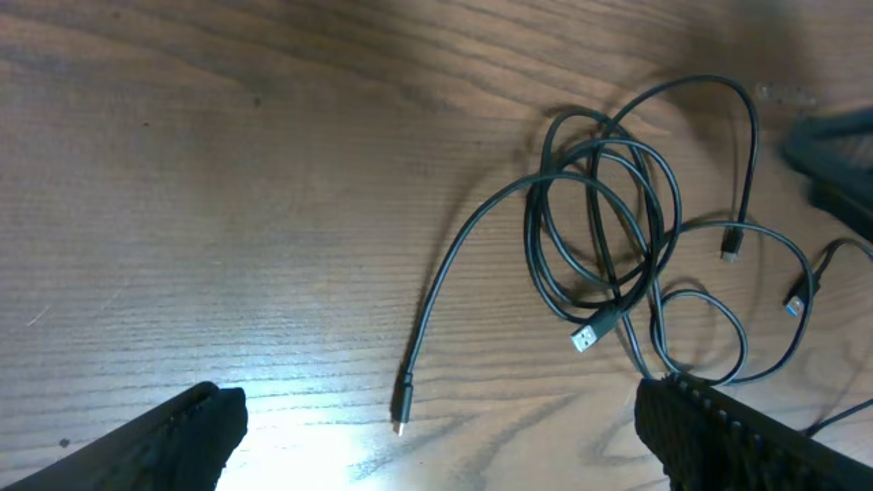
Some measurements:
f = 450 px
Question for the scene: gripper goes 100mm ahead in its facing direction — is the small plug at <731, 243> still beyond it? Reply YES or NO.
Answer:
YES
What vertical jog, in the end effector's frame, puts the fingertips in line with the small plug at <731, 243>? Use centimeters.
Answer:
You'd move 8.0cm down.
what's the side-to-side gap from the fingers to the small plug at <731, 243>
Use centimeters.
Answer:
That's 23.2cm right.
